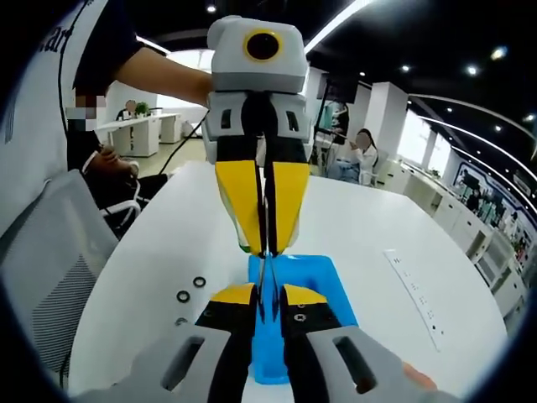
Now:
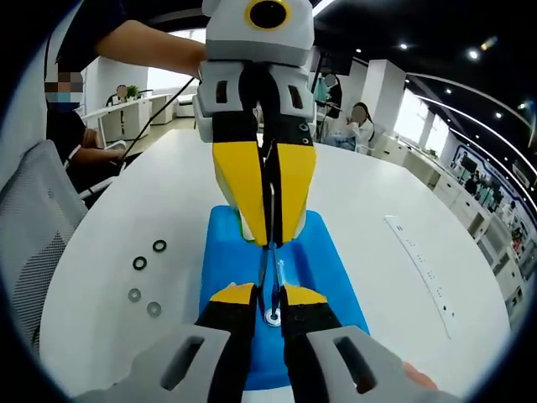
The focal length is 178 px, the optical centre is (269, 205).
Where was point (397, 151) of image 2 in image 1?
[400, 174]
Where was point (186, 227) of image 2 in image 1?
[220, 266]
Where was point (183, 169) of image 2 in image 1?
[208, 207]
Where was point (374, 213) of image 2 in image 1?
[375, 249]
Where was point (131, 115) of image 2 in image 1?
[140, 132]
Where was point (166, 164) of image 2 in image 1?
[191, 201]
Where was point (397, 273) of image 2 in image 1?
[391, 300]
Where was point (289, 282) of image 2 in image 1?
hidden
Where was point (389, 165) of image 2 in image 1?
[390, 195]
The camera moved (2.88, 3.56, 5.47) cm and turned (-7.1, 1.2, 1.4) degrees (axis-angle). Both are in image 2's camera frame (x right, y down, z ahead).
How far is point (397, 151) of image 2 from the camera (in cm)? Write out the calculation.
Match in image 1: (400, 174)
Lens distortion: too large to triangulate
Estimated depth ~ 232.2 cm
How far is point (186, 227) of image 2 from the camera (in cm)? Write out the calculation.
Match in image 1: (220, 266)
Lens distortion: too large to triangulate
Estimated depth ~ 21.6 cm
